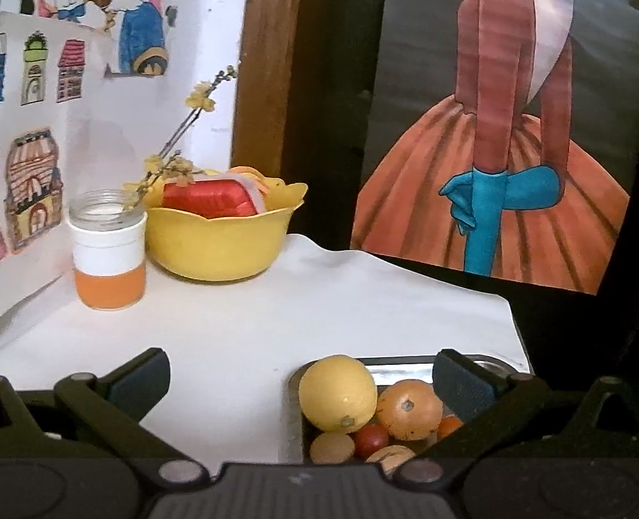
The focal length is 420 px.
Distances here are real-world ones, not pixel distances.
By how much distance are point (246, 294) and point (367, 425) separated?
0.234 m

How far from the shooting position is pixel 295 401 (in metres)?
0.305

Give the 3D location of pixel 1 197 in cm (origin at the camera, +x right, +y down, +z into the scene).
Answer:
(-26.2, -5.1, 26.4)

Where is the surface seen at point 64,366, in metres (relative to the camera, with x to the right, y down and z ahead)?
(-0.216, 0.092, 0.293)

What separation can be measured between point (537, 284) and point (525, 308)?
0.211 feet

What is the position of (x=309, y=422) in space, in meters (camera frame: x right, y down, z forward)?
(-0.007, 0.122, 0.291)

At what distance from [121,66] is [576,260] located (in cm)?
90.7

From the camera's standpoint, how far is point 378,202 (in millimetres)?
808

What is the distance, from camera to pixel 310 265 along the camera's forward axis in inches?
21.65

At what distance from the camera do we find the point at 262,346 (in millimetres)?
376

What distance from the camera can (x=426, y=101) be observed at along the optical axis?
2.344 ft

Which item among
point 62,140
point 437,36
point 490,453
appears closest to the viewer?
point 490,453

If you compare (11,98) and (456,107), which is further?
(456,107)

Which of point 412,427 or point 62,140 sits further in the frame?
point 62,140

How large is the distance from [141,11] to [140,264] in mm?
296

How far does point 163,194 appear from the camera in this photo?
50.7cm

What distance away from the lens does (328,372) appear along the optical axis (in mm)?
280

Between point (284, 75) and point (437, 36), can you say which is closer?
point (284, 75)

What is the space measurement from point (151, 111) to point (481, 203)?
24.36 inches

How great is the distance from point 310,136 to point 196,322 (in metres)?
0.447

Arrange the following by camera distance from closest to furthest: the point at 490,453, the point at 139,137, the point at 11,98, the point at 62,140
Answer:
1. the point at 490,453
2. the point at 11,98
3. the point at 62,140
4. the point at 139,137

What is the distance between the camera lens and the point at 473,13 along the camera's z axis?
633mm

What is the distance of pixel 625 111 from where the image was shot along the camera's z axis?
640 mm
